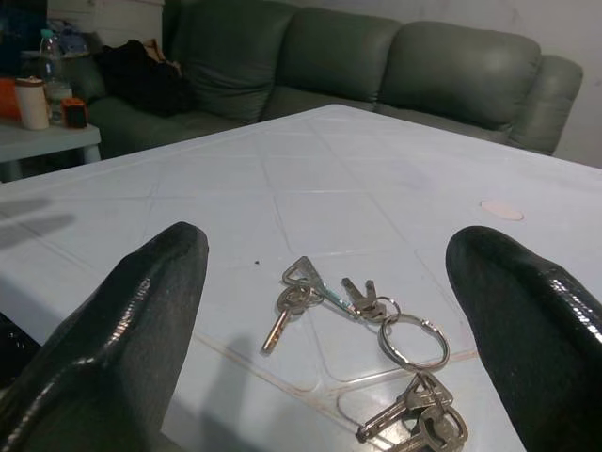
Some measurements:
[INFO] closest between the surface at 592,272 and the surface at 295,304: the surface at 295,304
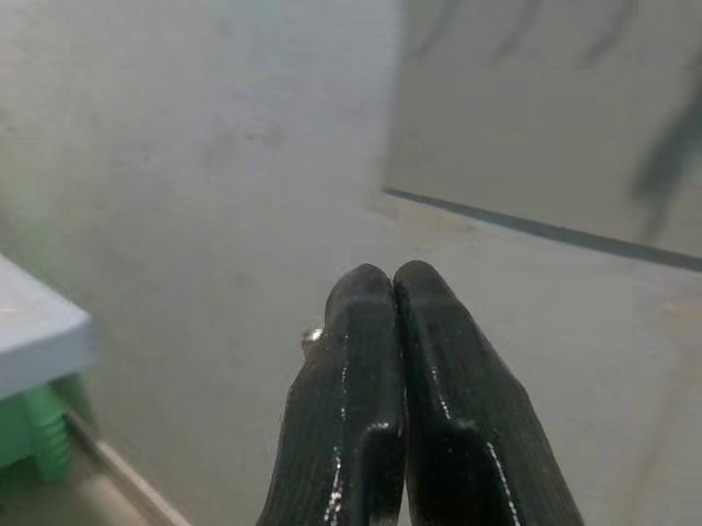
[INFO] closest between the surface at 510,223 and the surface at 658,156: the surface at 658,156
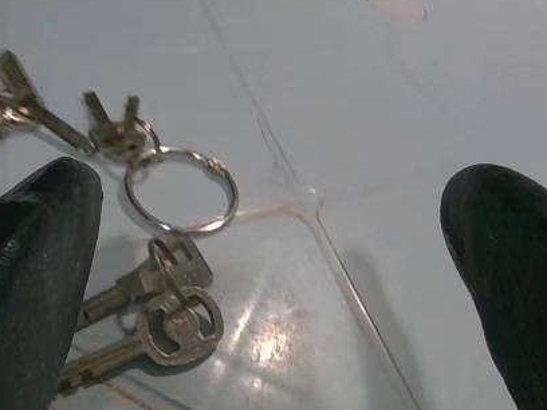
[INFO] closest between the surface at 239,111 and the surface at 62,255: the surface at 62,255
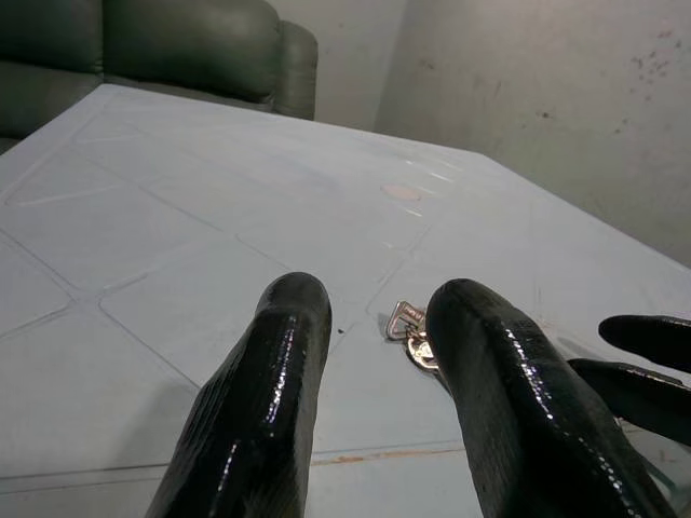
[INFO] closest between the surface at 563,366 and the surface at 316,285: the surface at 563,366
